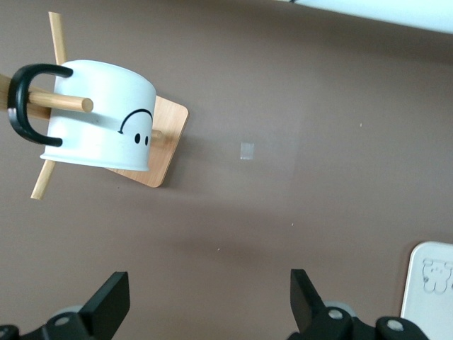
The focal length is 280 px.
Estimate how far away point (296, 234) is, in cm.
51.4
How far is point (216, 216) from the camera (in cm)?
51.4
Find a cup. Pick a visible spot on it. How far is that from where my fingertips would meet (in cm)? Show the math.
Where the fingertips would meet: pixel (211, 276), depth ≈ 16.4 cm
Cup: pixel (109, 137), depth ≈ 23.2 cm
Forward = object depth - fingertip depth = 23.2 - 16.4 = 6.8 cm
Right of the fingertips ≈ -9.1 cm
Down from the fingertips ≈ -9.2 cm
Total distance = √(forward² + right² + down²) = √(6.8² + (-9.1)² + (-9.2)²) = 14.6 cm
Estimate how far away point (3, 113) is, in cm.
51.5
